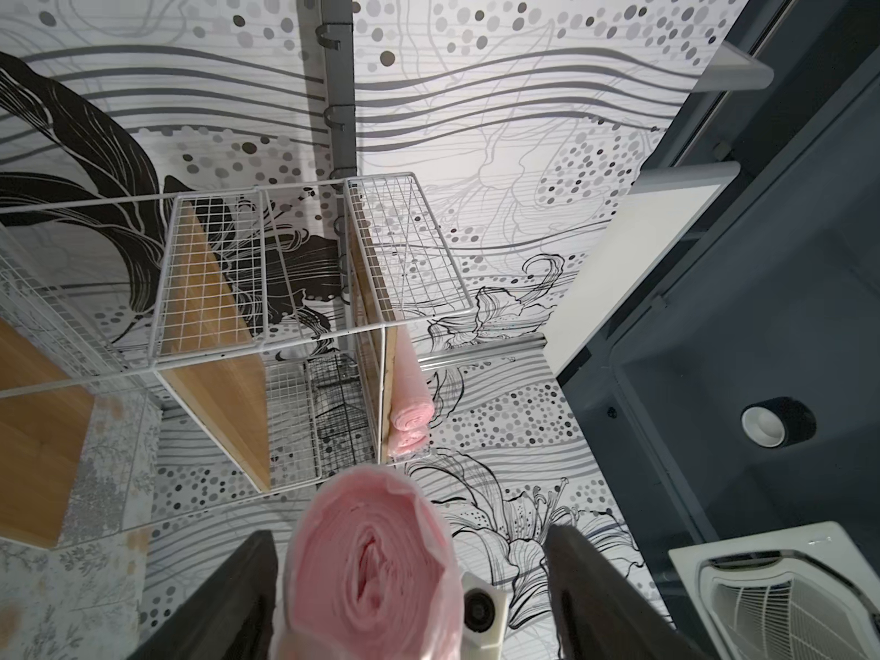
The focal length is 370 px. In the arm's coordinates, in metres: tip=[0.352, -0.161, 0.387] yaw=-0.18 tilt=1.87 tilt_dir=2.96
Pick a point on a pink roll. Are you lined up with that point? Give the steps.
Pink roll: pixel (410, 397)
Spot straight below the gripper: (408, 542)
Offset right in the image ≈ -0.258 m
Offset up in the image ≈ 0.156 m
Image right, in the arm's axes = (cos(yaw), sin(yaw)) = (cos(-0.18), sin(-0.18)) = (0.984, -0.179)
Image up, in the arm's axes = (-sin(yaw), cos(yaw)) = (0.179, 0.984)
Move = offset right × image right + offset up × image up = -0.258 × (0.984, -0.179) + 0.156 × (0.179, 0.984) = (-0.226, 0.200) m
New position = tip + move = (0.352, -0.161) + (-0.226, 0.200) = (0.126, 0.039) m
Length of the move = √((-0.226)² + 0.200²) = 0.302 m
Lined up (within 0.02 m)? 0.302 ≥ 0.02, so no
